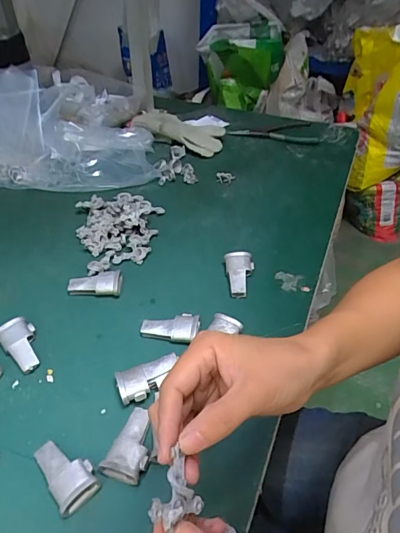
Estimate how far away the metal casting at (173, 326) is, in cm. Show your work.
Edge pixels: (141, 325), (199, 329)
True size ≈ 6.5 cm
Size in the image = √((199 - 141)² + (329 - 325)²) = 58 px
Focal length ≈ 410 px
Depth = focal length × true size / size in the image = 410 × 6.5 / 58 = 45.9 cm
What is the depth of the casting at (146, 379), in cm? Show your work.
Edge pixels: (115, 380), (178, 358)
True size ≈ 6.7 cm
Size in the image = √((178 - 115)² + (380 - 358)²) = 67 px
Depth = focal length × true size / size in the image = 410 × 6.7 / 67 = 41.0 cm
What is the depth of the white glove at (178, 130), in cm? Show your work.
Edge pixels: (130, 121), (223, 146)
True size ≈ 18.6 cm
Size in the image = √((223 - 130)² + (146 - 121)²) = 96 px
Depth = focal length × true size / size in the image = 410 × 18.6 / 96 = 79.4 cm
